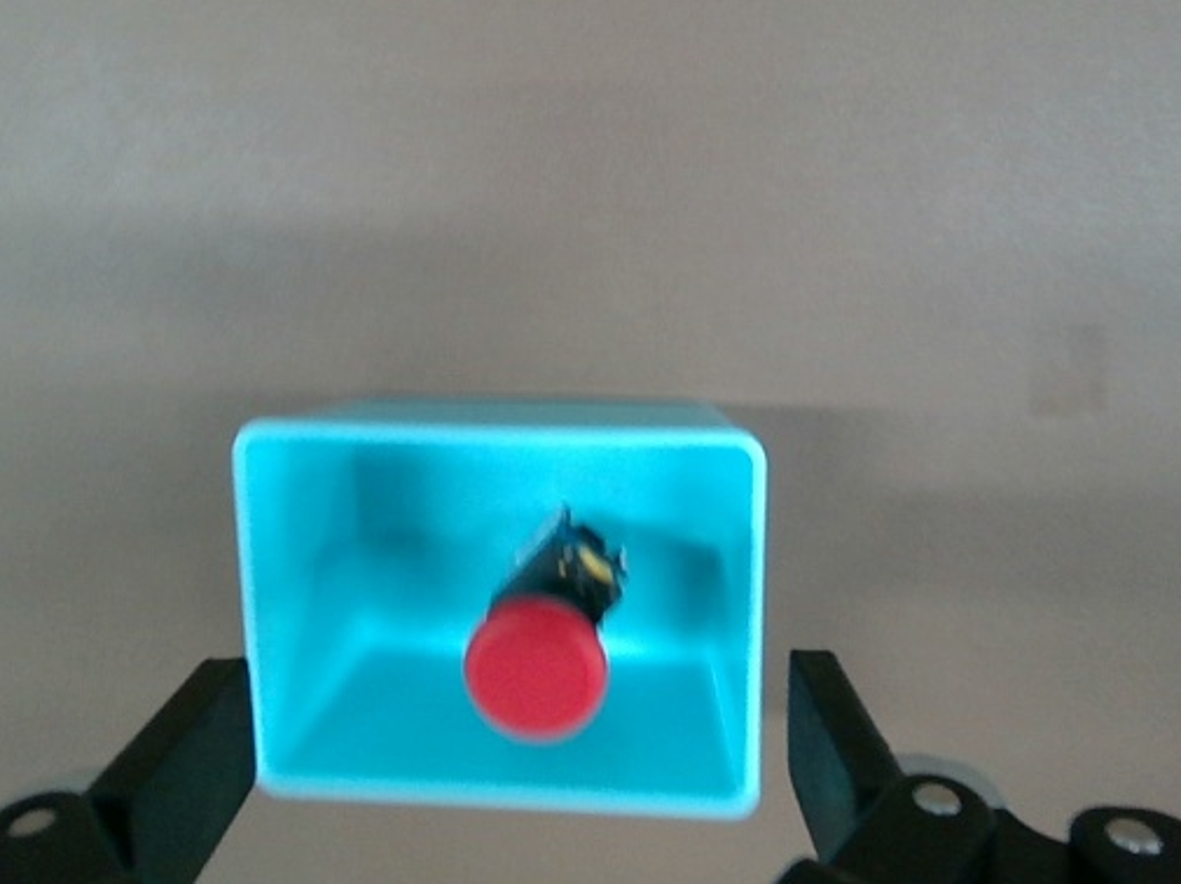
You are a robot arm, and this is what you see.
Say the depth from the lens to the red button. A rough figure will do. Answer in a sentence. From the viewpoint of this photo, the red button is 24 cm away.
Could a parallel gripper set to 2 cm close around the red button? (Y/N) N.
